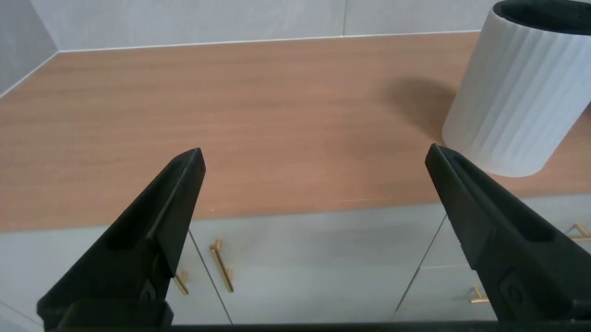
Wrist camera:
Judging by eye, pixel <412, 17> is 79.6cm from the camera.
From the viewpoint of this photo, pixel <158, 43> is 79.0cm away.
Relative to the camera, pixel <242, 197> sits at a depth of 40.7cm.
